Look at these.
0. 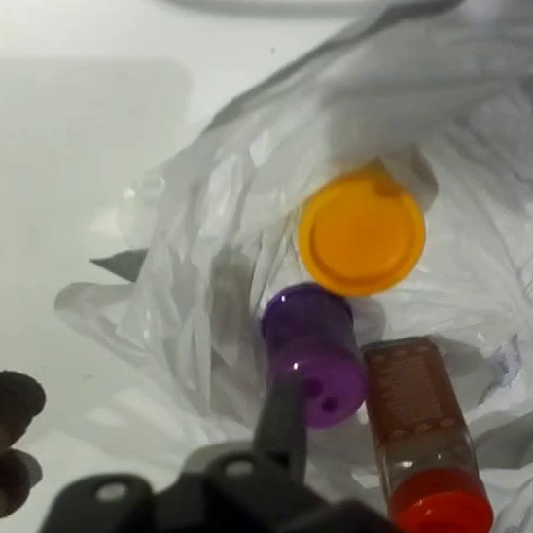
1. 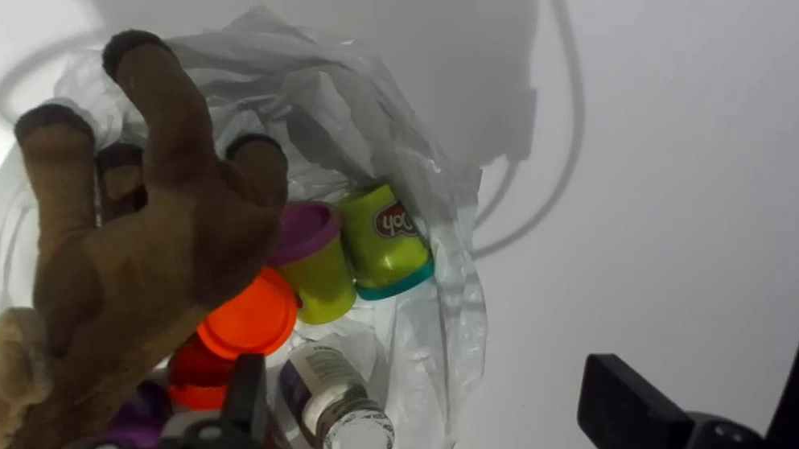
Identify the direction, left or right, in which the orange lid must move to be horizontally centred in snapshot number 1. right
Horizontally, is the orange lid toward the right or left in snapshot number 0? right
